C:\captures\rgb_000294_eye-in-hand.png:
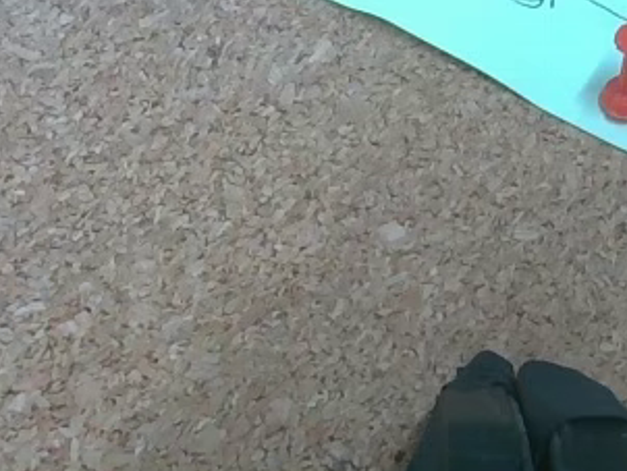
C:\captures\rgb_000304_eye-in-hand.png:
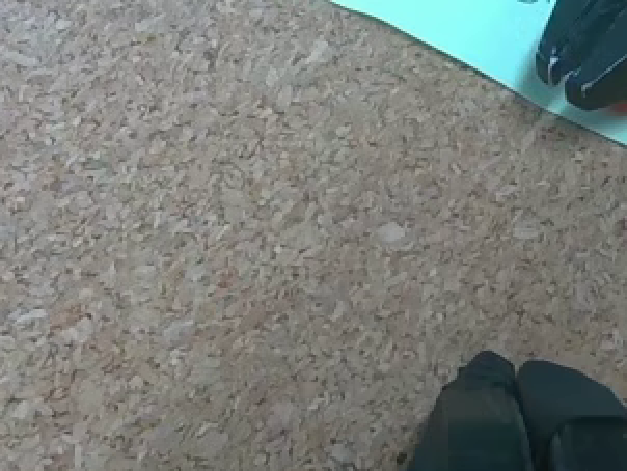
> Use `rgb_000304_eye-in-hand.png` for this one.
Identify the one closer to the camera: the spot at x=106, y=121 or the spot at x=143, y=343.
The spot at x=143, y=343
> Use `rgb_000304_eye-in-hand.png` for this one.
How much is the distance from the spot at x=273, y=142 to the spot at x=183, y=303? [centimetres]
Roughly 2.9 cm
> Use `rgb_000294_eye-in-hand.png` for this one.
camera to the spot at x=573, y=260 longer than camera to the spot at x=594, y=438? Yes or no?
Yes
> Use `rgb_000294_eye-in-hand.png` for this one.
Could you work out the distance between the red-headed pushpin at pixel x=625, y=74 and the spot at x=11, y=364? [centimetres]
Roughly 9.5 cm
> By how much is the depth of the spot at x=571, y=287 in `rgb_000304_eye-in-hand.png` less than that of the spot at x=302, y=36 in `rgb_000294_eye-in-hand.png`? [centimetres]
2.9 cm
